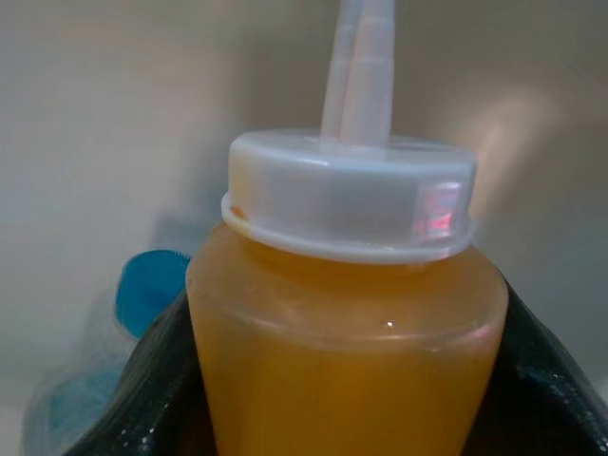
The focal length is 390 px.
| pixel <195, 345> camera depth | 6 cm |
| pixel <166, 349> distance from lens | 6 cm |
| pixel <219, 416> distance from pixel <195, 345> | 1 cm |
